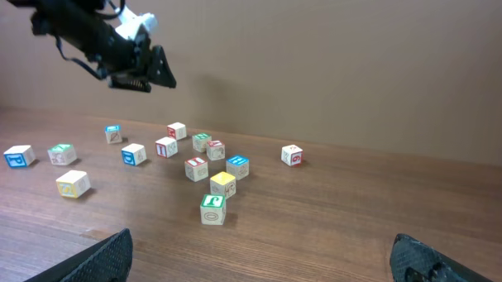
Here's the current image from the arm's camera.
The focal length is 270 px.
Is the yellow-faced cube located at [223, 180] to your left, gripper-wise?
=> Yep.
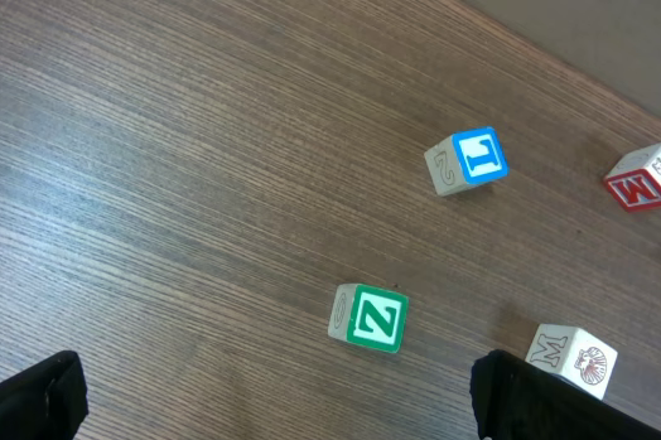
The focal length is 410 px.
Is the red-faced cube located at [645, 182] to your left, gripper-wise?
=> Nope.
